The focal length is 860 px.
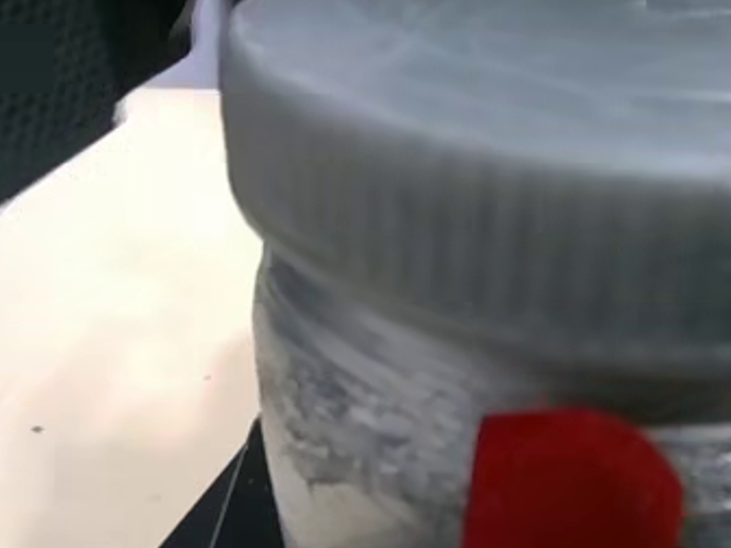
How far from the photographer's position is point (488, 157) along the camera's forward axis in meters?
0.05

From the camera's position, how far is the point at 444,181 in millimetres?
51

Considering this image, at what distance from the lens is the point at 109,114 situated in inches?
2.89

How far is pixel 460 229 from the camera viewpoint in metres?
0.05

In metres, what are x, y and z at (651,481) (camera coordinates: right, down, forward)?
(0.019, 0.014, 0.054)

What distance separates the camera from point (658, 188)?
0.154ft

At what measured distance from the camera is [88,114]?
71 millimetres

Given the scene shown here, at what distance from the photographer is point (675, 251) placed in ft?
0.16

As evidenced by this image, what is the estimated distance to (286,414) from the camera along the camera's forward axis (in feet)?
0.19

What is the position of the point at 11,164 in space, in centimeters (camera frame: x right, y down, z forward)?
(-2.6, -0.8, 6.7)

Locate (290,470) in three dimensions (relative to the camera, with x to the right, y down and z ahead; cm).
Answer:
(-0.5, 1.4, 5.9)

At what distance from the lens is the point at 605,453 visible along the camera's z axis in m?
0.05
